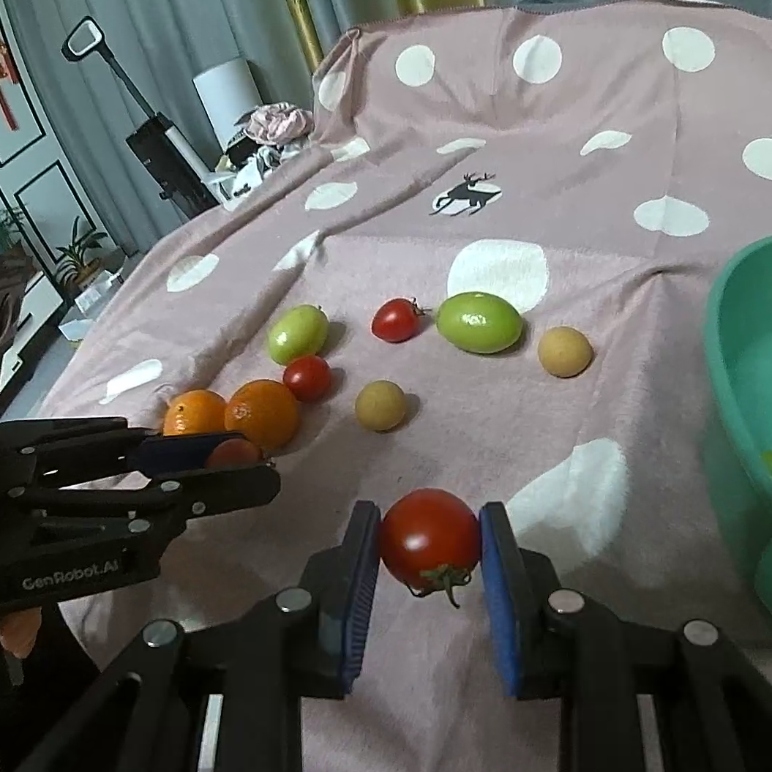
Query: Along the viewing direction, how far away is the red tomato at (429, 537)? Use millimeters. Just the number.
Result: 106
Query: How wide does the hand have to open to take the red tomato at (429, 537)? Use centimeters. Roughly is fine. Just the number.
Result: 3
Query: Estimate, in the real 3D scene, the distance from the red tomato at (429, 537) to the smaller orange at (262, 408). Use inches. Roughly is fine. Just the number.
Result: 6
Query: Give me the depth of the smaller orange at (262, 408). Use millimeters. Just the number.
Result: 233
